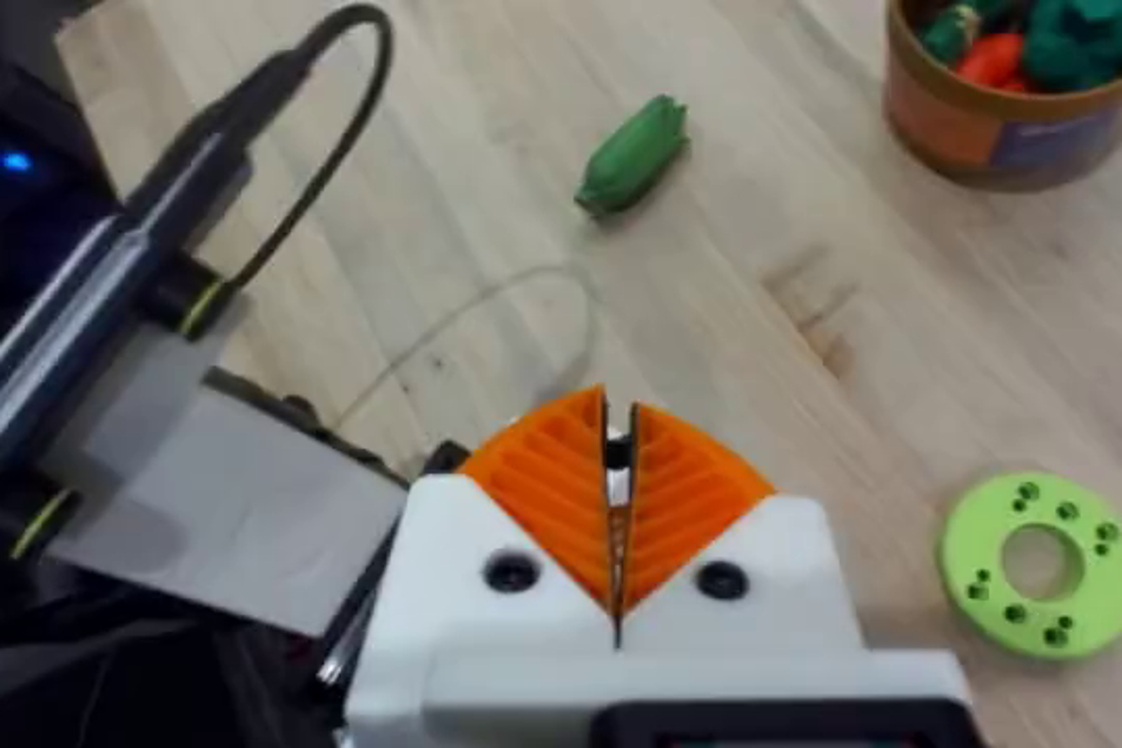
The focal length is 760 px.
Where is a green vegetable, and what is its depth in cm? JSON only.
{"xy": [632, 154], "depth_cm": 47.7}
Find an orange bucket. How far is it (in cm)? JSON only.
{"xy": [1010, 102], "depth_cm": 36.9}
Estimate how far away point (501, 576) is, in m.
0.13
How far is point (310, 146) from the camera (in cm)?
57.4
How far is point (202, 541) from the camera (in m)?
0.22
